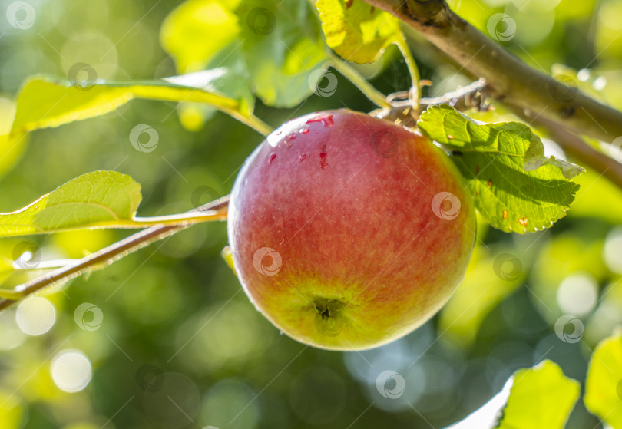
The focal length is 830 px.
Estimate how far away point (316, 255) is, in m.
0.224
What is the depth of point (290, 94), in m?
0.322
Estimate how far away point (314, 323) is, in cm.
24.4
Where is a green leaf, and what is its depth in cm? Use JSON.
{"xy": [110, 97], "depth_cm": 27.0}
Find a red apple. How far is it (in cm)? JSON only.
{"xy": [349, 229], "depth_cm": 22.3}
